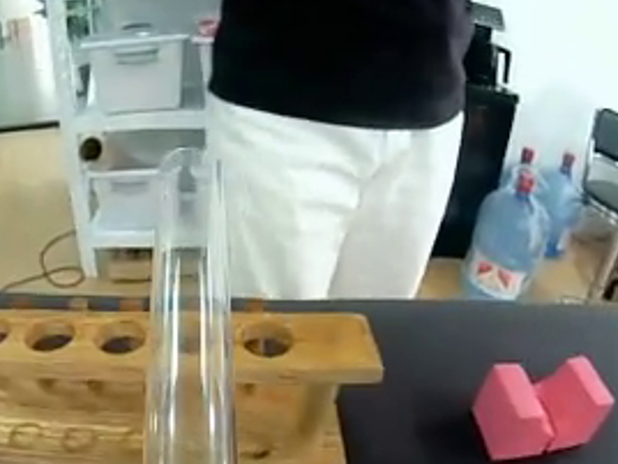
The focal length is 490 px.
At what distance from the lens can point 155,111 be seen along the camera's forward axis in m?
1.357

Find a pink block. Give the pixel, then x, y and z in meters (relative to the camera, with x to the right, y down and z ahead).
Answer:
(531, 409), at (0.128, 0.091, 0.239)

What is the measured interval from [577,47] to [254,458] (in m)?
2.320

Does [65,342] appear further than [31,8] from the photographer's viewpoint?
No

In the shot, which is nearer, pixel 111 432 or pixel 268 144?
pixel 111 432

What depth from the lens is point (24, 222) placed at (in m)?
1.880

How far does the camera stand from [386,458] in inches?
9.67

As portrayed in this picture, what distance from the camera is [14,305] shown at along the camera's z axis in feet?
0.993

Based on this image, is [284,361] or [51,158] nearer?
[284,361]

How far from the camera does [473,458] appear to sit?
0.251 m

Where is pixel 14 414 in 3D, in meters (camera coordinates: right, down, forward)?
(-0.154, 0.094, 0.211)

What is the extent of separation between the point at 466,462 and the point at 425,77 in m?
0.485

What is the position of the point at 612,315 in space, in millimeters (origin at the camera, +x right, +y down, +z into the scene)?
(304, 65, 409)

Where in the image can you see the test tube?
[185, 377]

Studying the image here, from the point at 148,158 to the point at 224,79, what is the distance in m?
1.025

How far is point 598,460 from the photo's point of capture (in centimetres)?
25.6

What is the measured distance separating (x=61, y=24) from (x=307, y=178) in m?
1.009

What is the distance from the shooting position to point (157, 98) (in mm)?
1340

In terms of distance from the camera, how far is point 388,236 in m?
0.777
